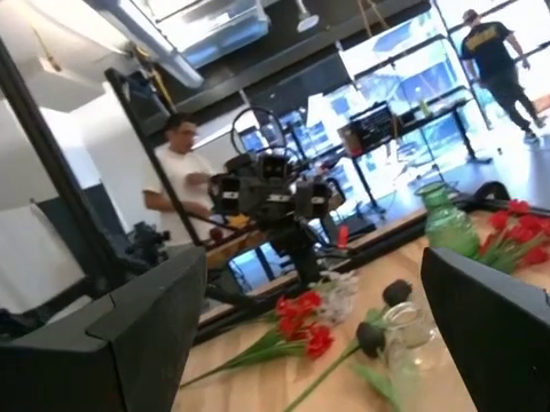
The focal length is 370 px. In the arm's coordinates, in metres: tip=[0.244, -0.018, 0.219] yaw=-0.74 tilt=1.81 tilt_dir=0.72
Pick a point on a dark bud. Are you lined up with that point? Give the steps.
Dark bud: pixel (370, 333)
Spot straight below the gripper: below the picture
Error right in the picture: about 0.007 m
Error up in the picture: about 0.338 m
Picture right, in the arm's axes = (cos(yaw), sin(yaw)) = (cos(-0.74), sin(-0.74)) = (0.738, -0.674)
Picture up, in the arm's axes = (-sin(yaw), cos(yaw)) = (0.674, 0.738)
Move = error right * picture right + error up * picture up = 0.007 * (0.738, -0.674) + 0.338 * (0.674, 0.738) = (0.233, 0.245) m
Target = tip + move = (0.244, -0.018) + (0.233, 0.245) = (0.477, 0.227) m
Length of the move = sqrt(0.233^2 + 0.245^2) = 0.338 m
Lined up (within 0.02 m)? 0.338 >= 0.02, so no
